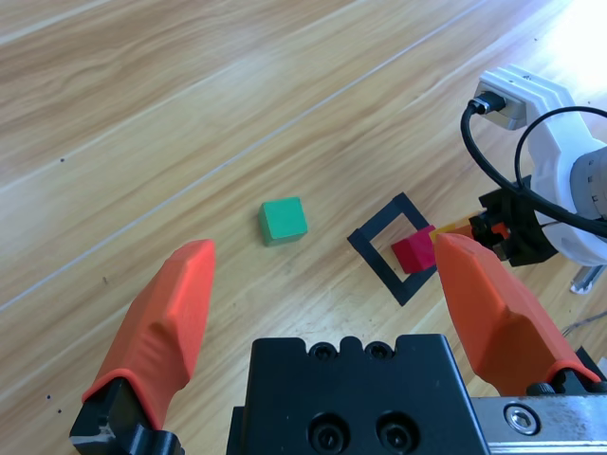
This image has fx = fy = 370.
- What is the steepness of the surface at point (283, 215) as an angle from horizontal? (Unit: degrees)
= 1
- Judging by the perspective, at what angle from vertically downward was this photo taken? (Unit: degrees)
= 21
